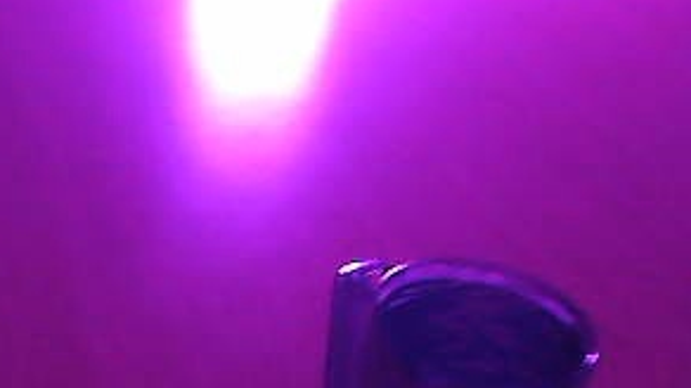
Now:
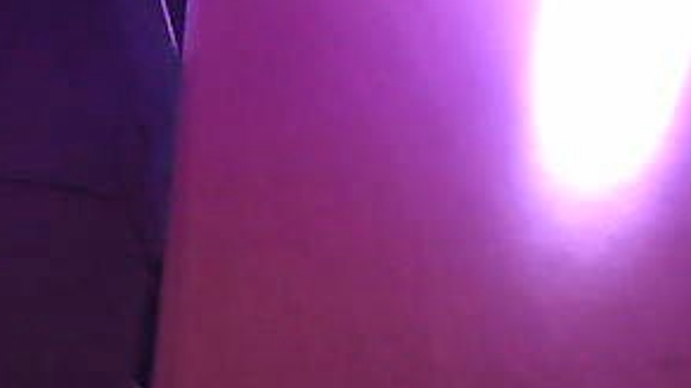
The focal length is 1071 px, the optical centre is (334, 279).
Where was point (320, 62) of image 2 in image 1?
out of view
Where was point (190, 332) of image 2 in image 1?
out of view
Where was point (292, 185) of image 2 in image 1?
out of view
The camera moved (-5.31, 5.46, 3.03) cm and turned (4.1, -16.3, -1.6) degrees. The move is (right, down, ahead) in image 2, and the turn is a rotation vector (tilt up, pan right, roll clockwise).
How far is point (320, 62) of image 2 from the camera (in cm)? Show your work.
Match in image 1: out of view, so can't triangulate
Depth by eye ≈ 67.7 cm
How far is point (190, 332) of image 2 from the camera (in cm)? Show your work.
Match in image 1: out of view, so can't triangulate
Depth by eye ≈ 40.0 cm
